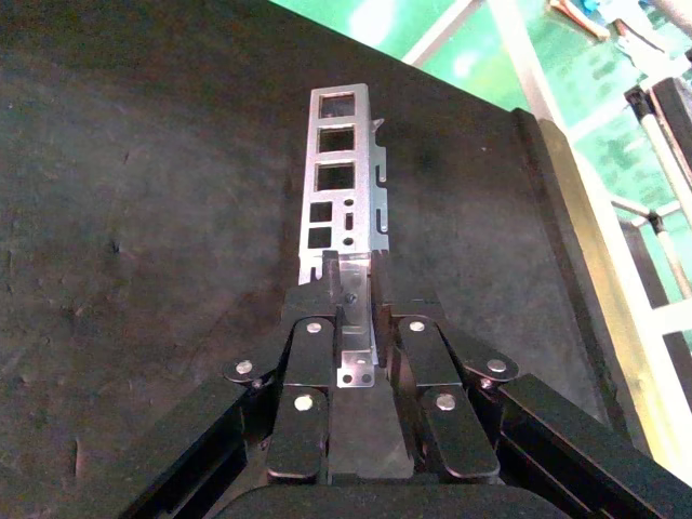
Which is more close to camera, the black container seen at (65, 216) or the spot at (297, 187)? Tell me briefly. The black container seen at (65, 216) is the nearer one.
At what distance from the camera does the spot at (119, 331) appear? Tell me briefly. About 0.151 metres from the camera.
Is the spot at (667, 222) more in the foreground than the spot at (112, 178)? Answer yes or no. no
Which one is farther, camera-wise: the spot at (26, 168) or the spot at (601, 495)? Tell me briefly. The spot at (26, 168) is deeper.
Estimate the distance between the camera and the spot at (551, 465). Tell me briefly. The spot at (551, 465) sits about 0.092 metres away.
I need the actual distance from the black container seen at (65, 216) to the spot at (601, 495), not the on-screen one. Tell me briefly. It comes to 0.167 metres.
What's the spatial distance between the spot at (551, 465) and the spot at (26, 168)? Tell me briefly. Somewhere around 0.176 metres.
